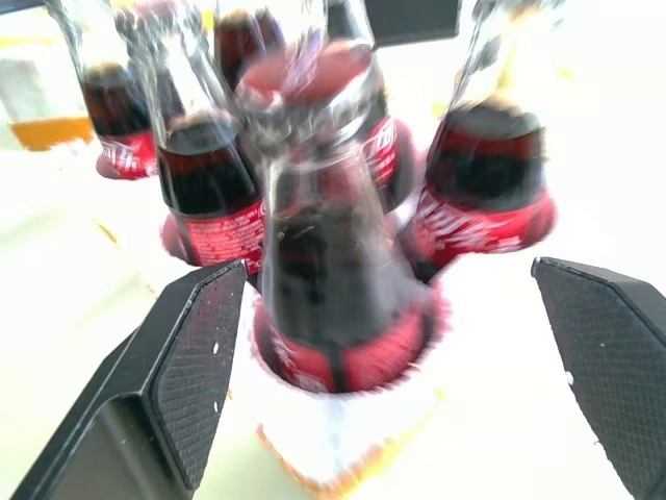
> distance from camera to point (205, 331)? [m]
0.075
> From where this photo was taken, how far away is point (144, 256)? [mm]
169
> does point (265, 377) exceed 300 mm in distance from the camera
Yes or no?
No
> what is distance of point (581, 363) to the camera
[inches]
3.3
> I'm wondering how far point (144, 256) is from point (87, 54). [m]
0.107
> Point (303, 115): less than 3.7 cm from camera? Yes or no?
No
